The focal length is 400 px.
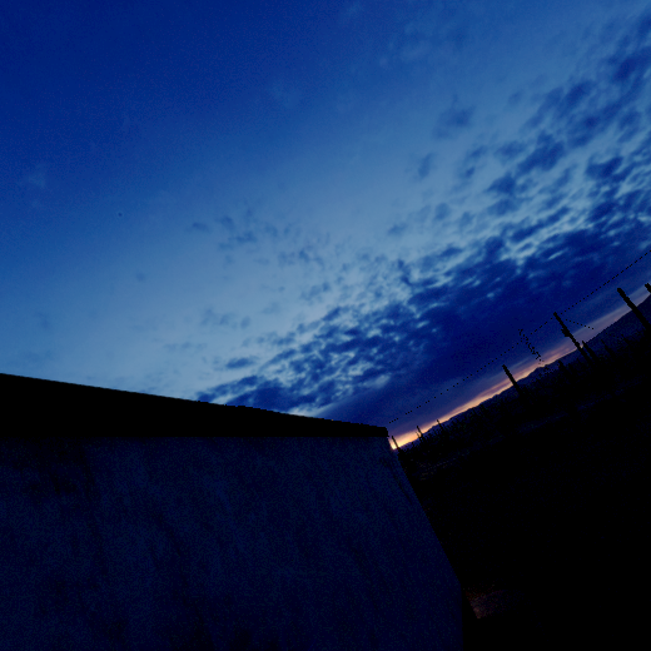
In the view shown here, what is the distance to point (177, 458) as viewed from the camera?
2.65 m

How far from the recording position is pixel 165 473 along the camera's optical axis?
2.48 m

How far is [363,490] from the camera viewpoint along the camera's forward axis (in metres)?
6.16

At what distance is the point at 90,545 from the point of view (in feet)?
5.92

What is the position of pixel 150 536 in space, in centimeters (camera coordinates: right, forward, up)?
(-93, 212, -116)

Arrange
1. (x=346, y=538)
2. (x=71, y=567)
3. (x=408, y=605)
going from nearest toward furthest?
1. (x=71, y=567)
2. (x=346, y=538)
3. (x=408, y=605)

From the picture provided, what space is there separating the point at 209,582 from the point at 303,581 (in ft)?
3.94

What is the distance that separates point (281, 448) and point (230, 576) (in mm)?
1750

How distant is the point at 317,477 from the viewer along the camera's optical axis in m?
4.69

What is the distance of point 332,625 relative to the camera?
3.22 m

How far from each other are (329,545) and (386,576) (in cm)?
161

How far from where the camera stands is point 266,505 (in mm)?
3324

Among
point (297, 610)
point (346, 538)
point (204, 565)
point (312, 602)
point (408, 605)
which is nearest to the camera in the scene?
point (204, 565)

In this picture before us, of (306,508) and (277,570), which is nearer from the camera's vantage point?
(277,570)

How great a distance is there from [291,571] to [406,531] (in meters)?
4.92

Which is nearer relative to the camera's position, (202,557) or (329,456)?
(202,557)

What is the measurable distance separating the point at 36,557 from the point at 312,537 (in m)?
2.66

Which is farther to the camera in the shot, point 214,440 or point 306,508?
point 306,508

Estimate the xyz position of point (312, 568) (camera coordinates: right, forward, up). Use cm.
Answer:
(-11, 343, -221)

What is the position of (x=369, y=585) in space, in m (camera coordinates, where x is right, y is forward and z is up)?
(0.51, 4.38, -3.03)

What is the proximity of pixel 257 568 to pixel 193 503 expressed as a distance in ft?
2.35

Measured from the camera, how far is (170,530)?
2263 mm

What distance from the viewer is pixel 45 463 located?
1840mm
